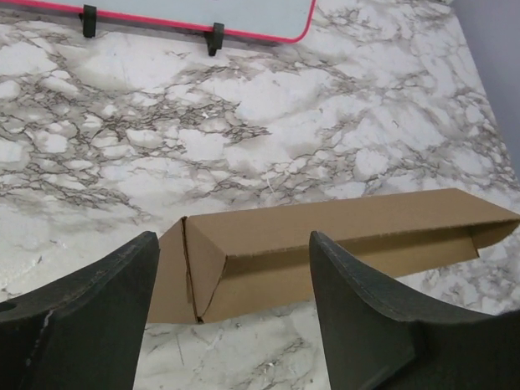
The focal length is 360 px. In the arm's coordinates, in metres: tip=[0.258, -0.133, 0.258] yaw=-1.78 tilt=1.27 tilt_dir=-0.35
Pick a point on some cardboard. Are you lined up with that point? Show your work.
Cardboard: at (201, 283)
Going straight down, the gripper lands at: (182, 268)
Error right in the picture ~ 0.008 m
Error up in the picture ~ -0.010 m
Picture right, in the arm's axes = (cos(yaw), sin(yaw)) = (cos(-1.78), sin(-1.78)) = (-0.208, -0.978)
Picture up, in the arm's axes = (-sin(yaw), cos(yaw)) = (0.978, -0.208)
Move = error right * picture right + error up * picture up = 0.008 * (-0.208, -0.978) + (-0.010) * (0.978, -0.208) = (-0.011, -0.006) m
Target = tip + move = (0.258, -0.133) + (-0.011, -0.006) = (0.247, -0.139) m
Distance to move = sqrt((-0.011)**2 + (-0.006)**2) = 0.013 m
Lined up (within 0.02 m)? 0.013 < 0.02, so yes
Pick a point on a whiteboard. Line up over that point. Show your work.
Whiteboard: at (265, 13)
Going straight down, the gripper lands at: (182, 268)
Error right in the picture ~ 0.116 m
Error up in the picture ~ 0.357 m
Picture right, in the arm's axes = (cos(yaw), sin(yaw)) = (cos(-1.78), sin(-1.78)) = (-0.208, -0.978)
Picture up, in the arm's axes = (-sin(yaw), cos(yaw)) = (0.978, -0.208)
Move = error right * picture right + error up * picture up = 0.116 * (-0.208, -0.978) + 0.357 * (0.978, -0.208) = (0.325, -0.188) m
Target = tip + move = (0.258, -0.133) + (0.325, -0.188) = (0.583, -0.321) m
Distance to move = sqrt(0.325**2 + (-0.188)**2) = 0.375 m
Lined up to begin with (within 0.02 m)? 0.375 >= 0.02, so no
